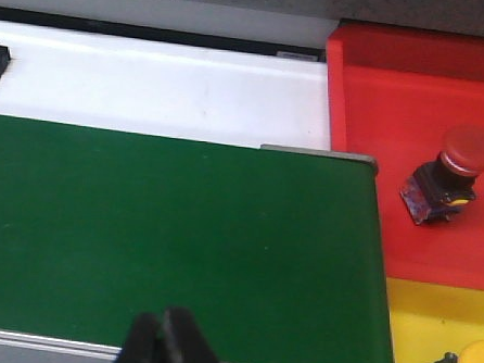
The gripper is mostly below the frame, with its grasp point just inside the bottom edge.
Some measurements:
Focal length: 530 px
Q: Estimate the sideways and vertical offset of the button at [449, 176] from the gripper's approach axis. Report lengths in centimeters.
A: Right 19.5 cm, down 3.6 cm
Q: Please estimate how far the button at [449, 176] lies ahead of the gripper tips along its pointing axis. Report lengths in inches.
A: ~9.6 in
